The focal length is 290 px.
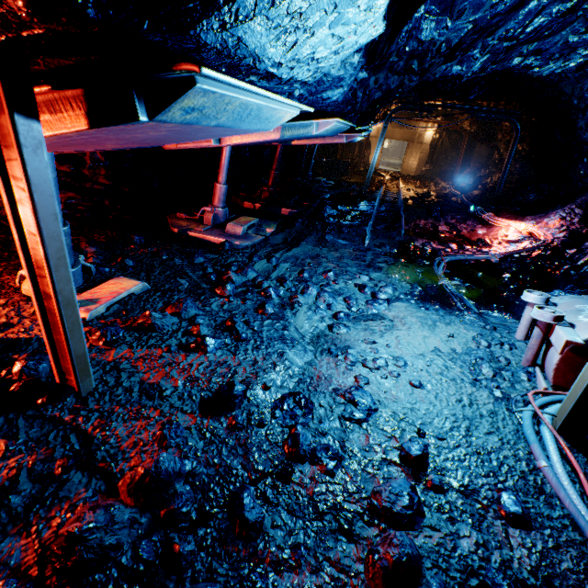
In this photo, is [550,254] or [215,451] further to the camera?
[550,254]

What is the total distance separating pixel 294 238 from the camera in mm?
6387

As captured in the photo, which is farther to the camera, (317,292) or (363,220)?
(363,220)

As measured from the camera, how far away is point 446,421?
249 cm

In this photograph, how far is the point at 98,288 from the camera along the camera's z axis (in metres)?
3.20

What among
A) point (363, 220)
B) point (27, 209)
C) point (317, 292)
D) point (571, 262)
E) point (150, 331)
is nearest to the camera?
point (27, 209)

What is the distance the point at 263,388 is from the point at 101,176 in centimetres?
557

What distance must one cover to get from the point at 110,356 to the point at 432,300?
4.35 metres

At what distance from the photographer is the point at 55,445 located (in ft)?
6.03

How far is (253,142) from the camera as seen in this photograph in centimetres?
468

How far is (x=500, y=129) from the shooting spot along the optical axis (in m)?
13.8

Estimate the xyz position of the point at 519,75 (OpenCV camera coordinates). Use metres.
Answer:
(6.32, -6.11, 8.23)

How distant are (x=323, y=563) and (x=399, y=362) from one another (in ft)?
6.29

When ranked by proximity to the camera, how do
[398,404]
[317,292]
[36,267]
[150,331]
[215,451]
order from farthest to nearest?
[317,292] > [150,331] > [398,404] > [215,451] > [36,267]

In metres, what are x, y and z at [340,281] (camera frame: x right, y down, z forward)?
(0.76, -0.20, 4.82)

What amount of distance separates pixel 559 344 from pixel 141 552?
3.62 meters

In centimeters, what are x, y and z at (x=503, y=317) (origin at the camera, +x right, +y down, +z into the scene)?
(312, 35, 439)

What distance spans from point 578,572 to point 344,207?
954cm

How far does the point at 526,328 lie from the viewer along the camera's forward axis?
3699mm

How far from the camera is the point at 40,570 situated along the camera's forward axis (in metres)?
1.39

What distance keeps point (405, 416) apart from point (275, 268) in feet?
10.2

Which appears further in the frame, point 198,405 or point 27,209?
point 198,405

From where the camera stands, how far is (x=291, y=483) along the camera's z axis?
6.31 ft
